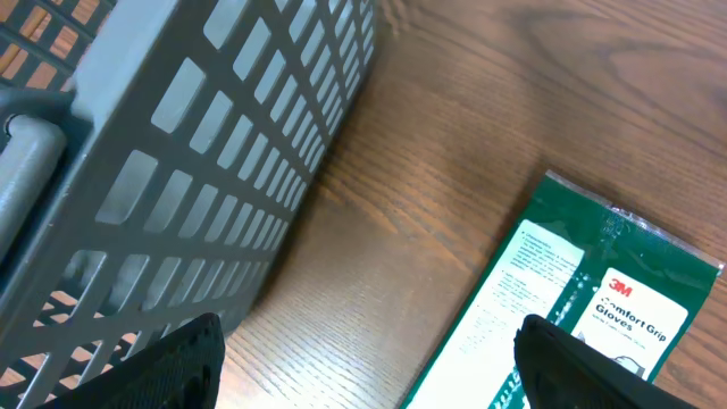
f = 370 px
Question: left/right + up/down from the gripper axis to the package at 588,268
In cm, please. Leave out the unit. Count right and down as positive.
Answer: (+17.0, +9.4)

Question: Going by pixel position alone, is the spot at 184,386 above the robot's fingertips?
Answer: no

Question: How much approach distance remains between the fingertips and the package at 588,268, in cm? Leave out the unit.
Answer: 15.9

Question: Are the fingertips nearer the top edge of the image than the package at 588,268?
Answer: no

